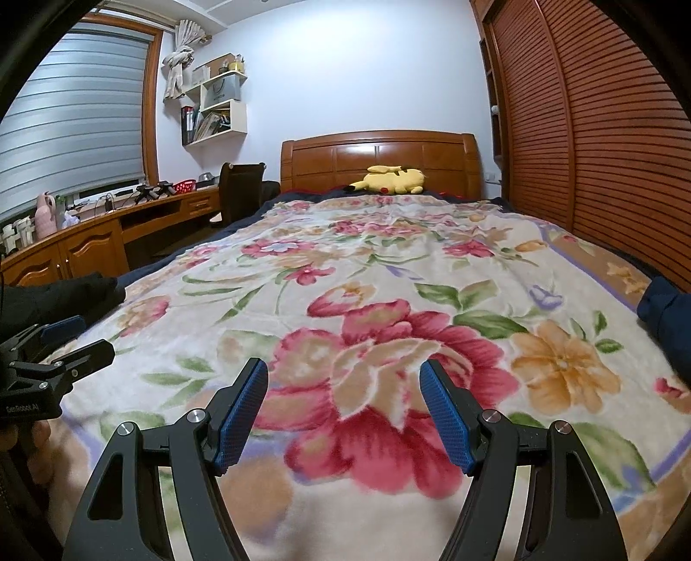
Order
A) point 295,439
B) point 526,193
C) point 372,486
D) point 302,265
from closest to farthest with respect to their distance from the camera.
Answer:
point 372,486, point 295,439, point 302,265, point 526,193

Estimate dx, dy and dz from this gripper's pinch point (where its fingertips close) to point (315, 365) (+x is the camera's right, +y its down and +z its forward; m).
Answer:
(-0.031, 0.040, 0.140)

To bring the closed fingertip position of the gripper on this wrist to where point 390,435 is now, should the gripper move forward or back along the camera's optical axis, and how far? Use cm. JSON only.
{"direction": "forward", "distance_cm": 4.8}

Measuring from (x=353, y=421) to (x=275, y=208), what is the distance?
1505mm

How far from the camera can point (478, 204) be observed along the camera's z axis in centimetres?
133.4

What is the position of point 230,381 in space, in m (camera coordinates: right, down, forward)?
(-0.116, 0.092, 0.246)

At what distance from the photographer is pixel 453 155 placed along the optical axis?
1.55m

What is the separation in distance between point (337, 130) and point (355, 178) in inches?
16.31

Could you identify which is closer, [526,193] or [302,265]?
[302,265]

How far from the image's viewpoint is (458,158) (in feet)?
5.10

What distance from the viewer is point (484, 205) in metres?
1.27

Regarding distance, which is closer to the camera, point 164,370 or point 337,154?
point 164,370

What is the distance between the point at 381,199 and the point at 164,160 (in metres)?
1.69

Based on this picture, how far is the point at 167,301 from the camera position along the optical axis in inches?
17.35

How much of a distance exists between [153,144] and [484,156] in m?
2.43

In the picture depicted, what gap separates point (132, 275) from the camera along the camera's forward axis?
0.62m

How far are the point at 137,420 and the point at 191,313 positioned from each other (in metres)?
0.23

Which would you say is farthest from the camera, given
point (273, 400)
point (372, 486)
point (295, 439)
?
point (273, 400)

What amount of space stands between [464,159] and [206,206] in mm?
1826

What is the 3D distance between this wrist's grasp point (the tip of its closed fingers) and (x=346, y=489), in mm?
90

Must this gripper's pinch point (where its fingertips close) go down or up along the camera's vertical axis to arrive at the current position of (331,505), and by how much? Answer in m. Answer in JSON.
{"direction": "down", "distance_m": 0.095}

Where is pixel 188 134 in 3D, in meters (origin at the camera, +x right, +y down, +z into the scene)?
(-1.269, -1.293, 1.629)

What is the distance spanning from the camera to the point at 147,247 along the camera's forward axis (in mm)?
1181

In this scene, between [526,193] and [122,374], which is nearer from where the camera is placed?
[122,374]

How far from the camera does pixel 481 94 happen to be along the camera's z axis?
1363 mm

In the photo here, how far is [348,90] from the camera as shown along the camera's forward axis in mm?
1561

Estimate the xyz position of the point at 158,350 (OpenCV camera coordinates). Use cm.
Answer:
(-25.2, 8.0, 29.2)
